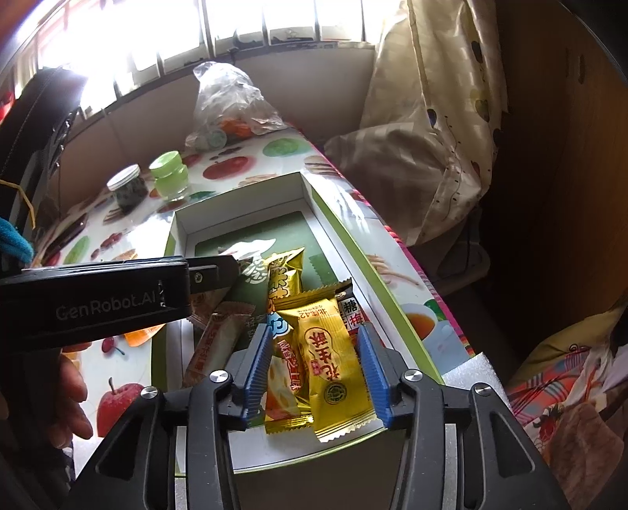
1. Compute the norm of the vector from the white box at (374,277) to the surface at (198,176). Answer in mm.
Estimated: 361mm.
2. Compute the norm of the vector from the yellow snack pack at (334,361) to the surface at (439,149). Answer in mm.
Estimated: 535mm.
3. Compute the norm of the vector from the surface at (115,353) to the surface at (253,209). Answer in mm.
Estimated: 211mm.
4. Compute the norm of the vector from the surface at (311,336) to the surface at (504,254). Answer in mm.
Estimated: 773mm.
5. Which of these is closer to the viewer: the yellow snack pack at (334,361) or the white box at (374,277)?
The closer one is the yellow snack pack.
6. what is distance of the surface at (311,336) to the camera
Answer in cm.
Roughly 12.2cm from the viewpoint.
